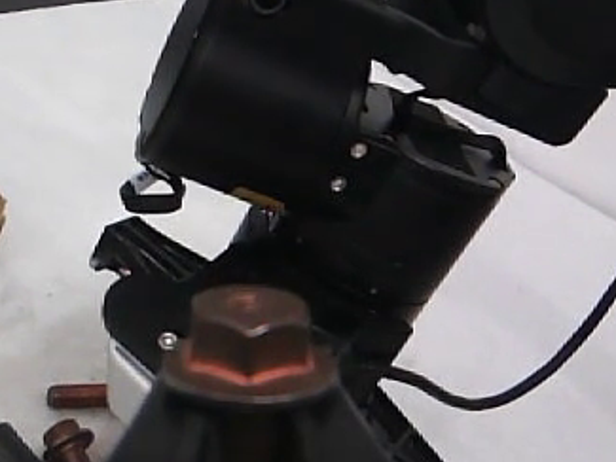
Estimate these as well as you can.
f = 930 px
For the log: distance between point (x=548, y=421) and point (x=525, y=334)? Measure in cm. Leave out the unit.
7.4
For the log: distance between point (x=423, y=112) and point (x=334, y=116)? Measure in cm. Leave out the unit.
4.0
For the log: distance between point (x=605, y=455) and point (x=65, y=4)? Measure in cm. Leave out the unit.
47.4
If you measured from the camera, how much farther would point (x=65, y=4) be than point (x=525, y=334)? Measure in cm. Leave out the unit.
9.1
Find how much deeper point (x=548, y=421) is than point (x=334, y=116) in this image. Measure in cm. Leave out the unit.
28.2
